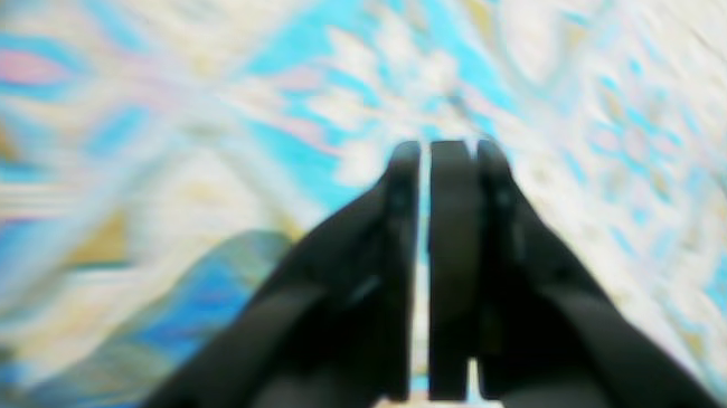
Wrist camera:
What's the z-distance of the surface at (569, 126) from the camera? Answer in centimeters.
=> 24.0 cm from the camera.
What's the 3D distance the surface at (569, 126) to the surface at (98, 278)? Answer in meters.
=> Somewhere around 0.176 m.
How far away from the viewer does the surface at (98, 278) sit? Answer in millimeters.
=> Close to 161 mm.
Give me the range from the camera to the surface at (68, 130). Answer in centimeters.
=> 16.1 cm or so.
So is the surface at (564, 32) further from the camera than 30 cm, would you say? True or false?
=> false
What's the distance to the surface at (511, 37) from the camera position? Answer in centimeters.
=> Around 22.9 cm.
